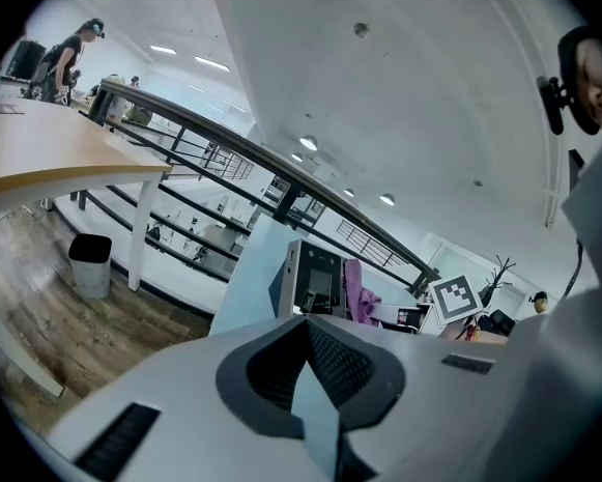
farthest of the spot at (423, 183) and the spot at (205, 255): spot at (205, 255)
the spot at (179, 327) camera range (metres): 0.70
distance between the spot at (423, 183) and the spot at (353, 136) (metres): 2.32
